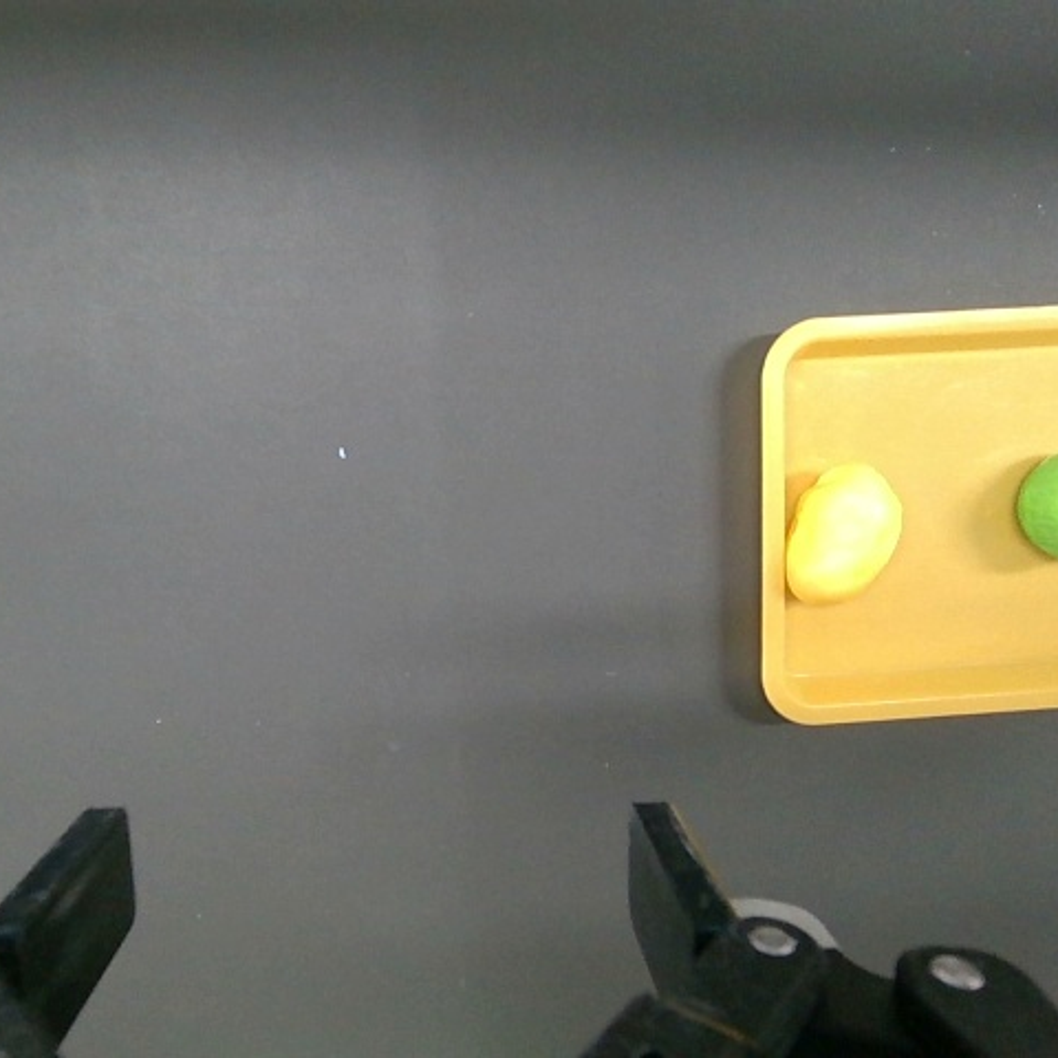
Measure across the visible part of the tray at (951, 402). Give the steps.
True span: about 26.2 cm
Edge pixels: (947, 314), (947, 713)
Span in the image = 713 - 314 = 399 px
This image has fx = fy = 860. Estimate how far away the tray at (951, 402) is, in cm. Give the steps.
Distance from the camera = focal length * true span / span in the image = 860 * 26.2 / 399 = 56.5 cm
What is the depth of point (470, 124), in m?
0.53
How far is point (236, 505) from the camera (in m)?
0.56
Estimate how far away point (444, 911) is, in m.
0.60
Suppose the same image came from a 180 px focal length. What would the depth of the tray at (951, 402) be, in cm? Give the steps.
Distance from the camera = focal length * true span / span in the image = 180 * 26.2 / 399 = 11.8 cm
